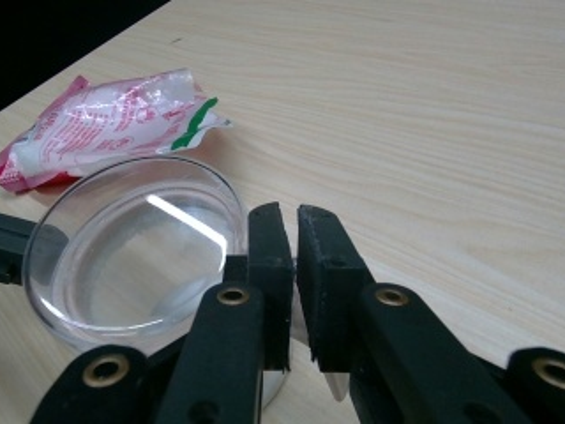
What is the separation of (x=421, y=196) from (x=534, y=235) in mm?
64

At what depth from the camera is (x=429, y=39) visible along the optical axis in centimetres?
37.6

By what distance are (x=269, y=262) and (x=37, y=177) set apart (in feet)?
0.983

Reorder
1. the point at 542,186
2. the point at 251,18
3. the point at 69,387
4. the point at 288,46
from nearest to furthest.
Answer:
the point at 69,387 < the point at 542,186 < the point at 288,46 < the point at 251,18

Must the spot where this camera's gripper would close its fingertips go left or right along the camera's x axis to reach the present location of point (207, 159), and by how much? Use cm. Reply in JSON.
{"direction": "left", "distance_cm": 6.2}

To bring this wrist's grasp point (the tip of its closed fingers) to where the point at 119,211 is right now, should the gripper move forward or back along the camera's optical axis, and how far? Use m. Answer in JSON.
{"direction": "forward", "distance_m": 0.037}

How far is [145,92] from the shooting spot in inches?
12.38

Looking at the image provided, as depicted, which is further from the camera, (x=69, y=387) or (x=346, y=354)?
(x=346, y=354)

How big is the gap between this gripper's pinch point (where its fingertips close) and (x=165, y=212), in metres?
0.062

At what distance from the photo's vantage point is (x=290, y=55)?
15.70 inches

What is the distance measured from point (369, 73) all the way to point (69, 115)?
26.9cm

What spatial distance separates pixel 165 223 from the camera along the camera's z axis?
151mm

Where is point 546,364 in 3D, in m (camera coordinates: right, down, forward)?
(0.038, 0.022, 0.059)

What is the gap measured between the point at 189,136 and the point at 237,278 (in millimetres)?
189

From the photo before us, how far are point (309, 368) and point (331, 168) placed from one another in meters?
0.143

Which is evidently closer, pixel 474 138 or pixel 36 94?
pixel 474 138

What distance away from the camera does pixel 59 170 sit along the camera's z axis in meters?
0.291

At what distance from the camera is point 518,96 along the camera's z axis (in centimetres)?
30.4

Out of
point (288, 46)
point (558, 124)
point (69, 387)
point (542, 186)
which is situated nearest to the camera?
point (69, 387)

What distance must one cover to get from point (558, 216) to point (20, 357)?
0.330 m

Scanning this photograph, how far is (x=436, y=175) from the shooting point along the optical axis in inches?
10.41

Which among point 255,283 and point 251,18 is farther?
point 251,18

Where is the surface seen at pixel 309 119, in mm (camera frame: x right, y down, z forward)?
(22, -78, 325)

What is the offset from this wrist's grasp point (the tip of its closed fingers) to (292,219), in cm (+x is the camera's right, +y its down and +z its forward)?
(0.5, -0.1, 14.5)

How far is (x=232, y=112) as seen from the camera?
34.9cm

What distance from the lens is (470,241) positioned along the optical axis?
0.751ft

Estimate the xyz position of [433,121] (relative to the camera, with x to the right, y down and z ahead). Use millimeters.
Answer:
(114, -69, 300)
